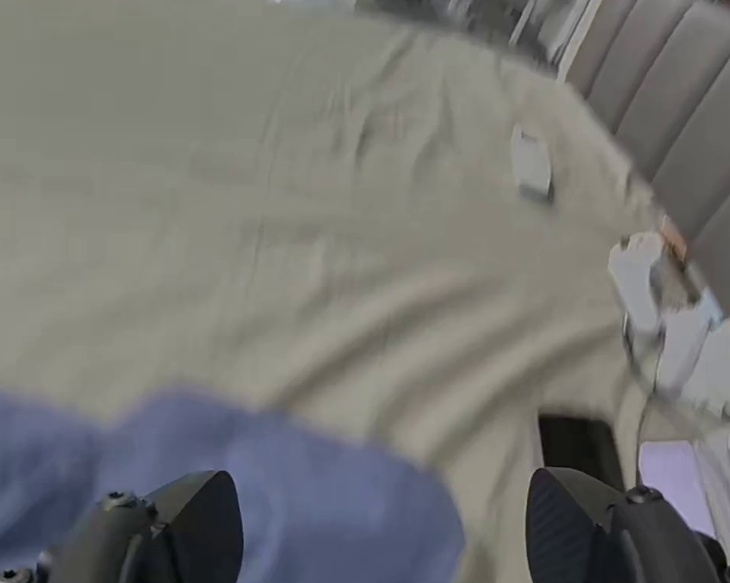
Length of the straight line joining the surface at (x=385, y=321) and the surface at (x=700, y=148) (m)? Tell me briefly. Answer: Just about 0.585 metres.
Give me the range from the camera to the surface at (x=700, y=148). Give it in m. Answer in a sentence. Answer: I'd estimate 0.516 metres.
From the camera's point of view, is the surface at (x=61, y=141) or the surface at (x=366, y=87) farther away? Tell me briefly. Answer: the surface at (x=366, y=87)
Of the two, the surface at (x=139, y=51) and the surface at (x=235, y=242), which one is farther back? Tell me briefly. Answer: Looks like the surface at (x=139, y=51).
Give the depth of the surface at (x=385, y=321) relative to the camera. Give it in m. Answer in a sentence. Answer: I'd say 0.324 metres.
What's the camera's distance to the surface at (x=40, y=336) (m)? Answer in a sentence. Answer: Its depth is about 0.238 metres.
